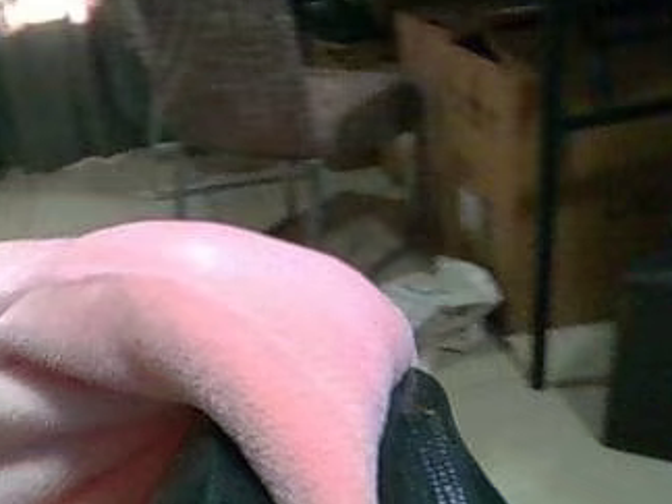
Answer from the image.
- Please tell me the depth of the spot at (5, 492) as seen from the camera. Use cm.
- The spot at (5, 492) sits about 10.4 centimeters away.
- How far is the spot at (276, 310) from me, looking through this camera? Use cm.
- 7.7 centimeters or so.
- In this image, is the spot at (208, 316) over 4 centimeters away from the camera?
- Yes
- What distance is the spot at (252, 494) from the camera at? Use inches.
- That's 2.6 inches.
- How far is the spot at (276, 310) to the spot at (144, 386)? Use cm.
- Roughly 1.8 centimeters.
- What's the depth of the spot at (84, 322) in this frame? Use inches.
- It's about 3.6 inches away.
